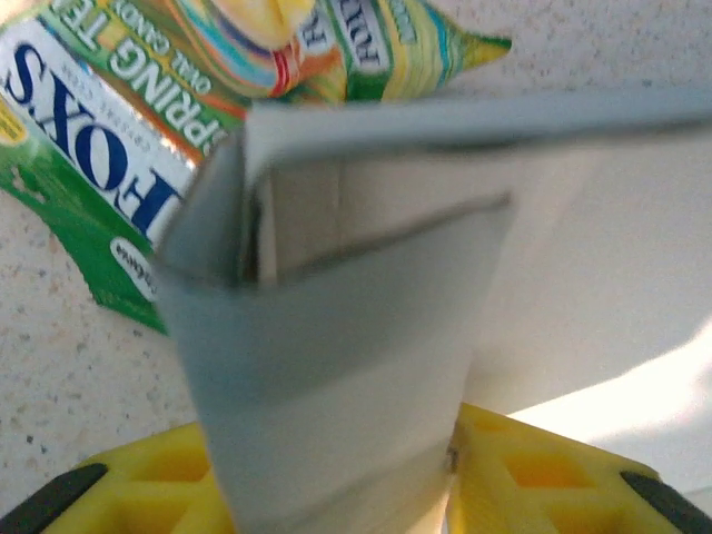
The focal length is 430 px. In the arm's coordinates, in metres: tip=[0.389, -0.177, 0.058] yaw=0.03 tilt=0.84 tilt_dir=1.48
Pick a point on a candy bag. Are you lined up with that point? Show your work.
Candy bag: pixel (100, 134)
Going straight down, the gripper lands at: (344, 426)
Offset right in the picture: about -0.079 m
Offset up in the picture: about 0.083 m
Picture right, in the arm's axes = (cos(yaw), sin(yaw)) = (cos(0.03), sin(0.03)) = (1.000, 0.030)
Picture up, in the arm's axes = (-sin(yaw), cos(yaw)) = (-0.030, 1.000)
Move = offset right * picture right + offset up * picture up = -0.079 * (1.000, 0.030) + 0.083 * (-0.030, 1.000) = (-0.081, 0.081) m
Goal = tip + move = (0.389, -0.177) + (-0.081, 0.081) = (0.308, -0.096) m
Distance to move = sqrt((-0.081)^2 + 0.081^2) = 0.115 m
Lined up (within 0.02 m)? 0.115 >= 0.02, so no
